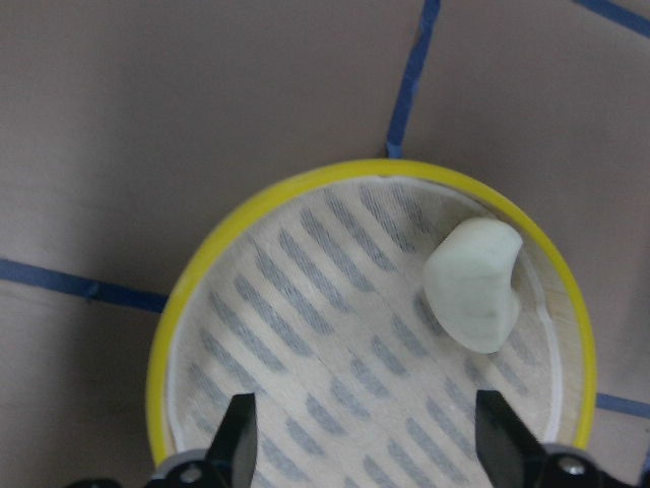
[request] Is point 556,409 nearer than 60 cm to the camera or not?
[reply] yes
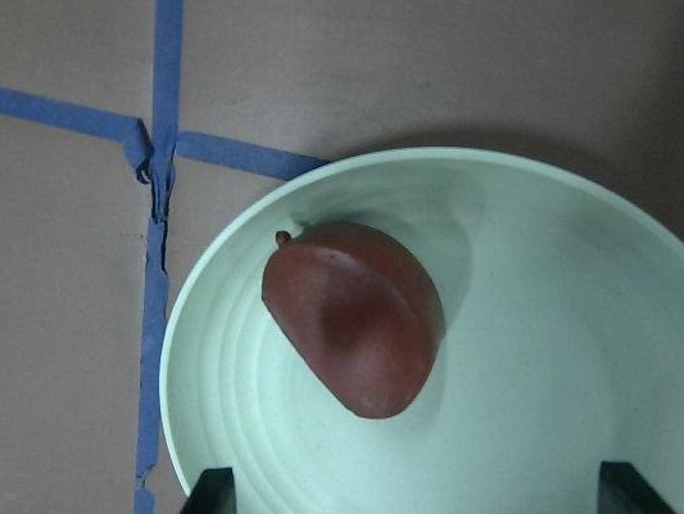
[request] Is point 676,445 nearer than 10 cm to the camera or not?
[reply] no
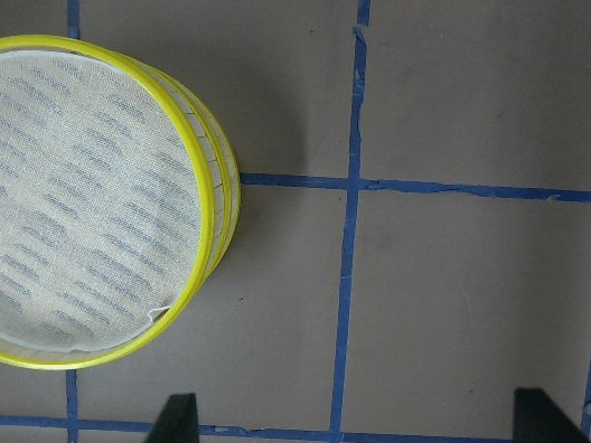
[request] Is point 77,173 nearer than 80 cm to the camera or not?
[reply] yes
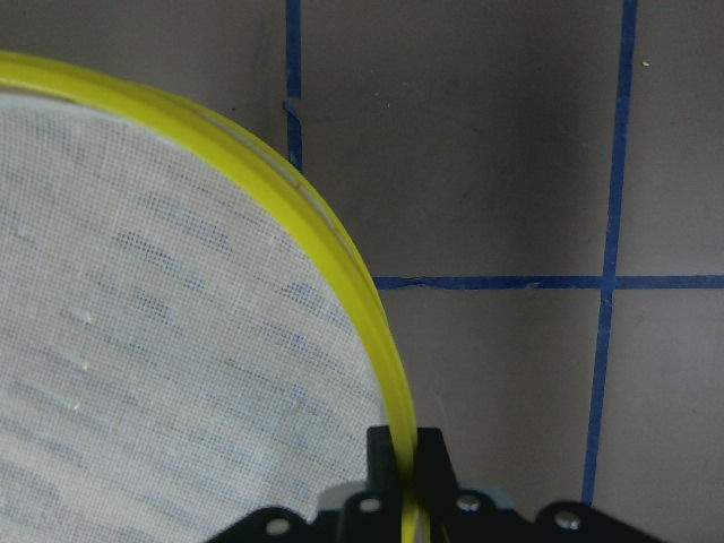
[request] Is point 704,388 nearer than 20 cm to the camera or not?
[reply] no
